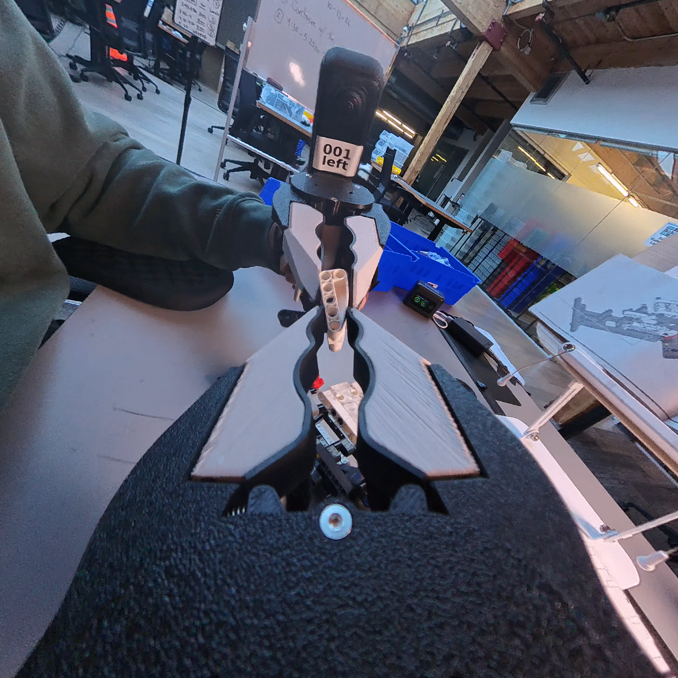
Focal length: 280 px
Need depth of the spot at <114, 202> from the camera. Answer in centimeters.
Roughly 29.9 centimeters.
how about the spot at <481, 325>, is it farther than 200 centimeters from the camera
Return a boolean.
True
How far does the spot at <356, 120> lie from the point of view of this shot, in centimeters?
It's 21.5 centimeters away.
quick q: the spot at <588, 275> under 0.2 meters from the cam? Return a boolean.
False
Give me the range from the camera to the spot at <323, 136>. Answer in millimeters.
The camera is 227 millimeters from the spot at <323, 136>.
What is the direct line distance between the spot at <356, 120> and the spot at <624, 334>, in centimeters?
Straight line: 36.9 centimeters.
